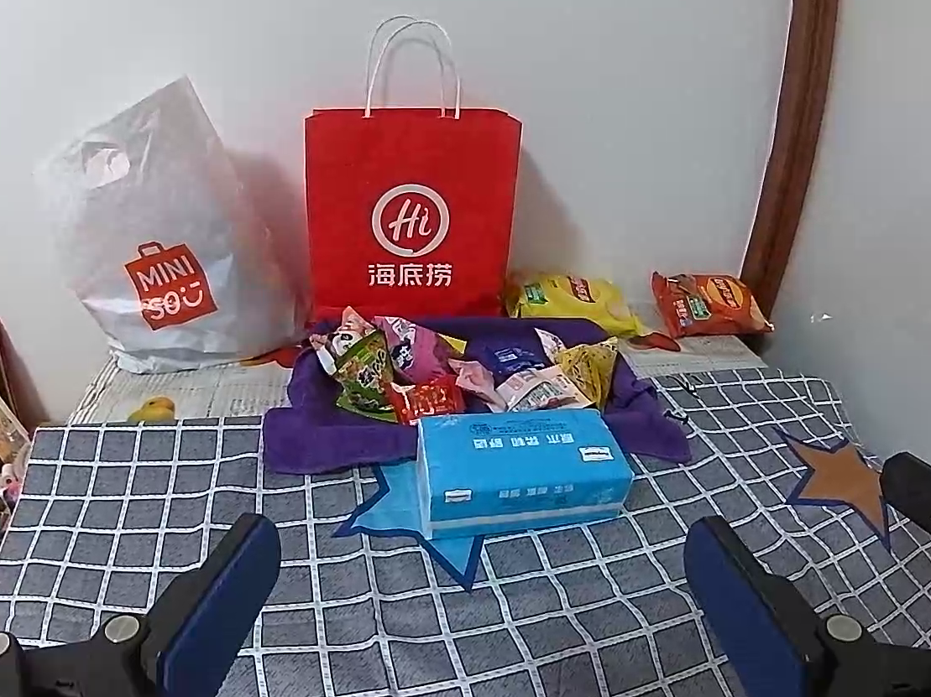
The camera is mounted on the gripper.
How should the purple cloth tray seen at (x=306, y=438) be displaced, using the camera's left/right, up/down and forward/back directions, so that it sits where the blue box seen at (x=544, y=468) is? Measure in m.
0.189 to the right / 0.016 down / 0.039 back

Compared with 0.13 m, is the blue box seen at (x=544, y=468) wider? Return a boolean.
False

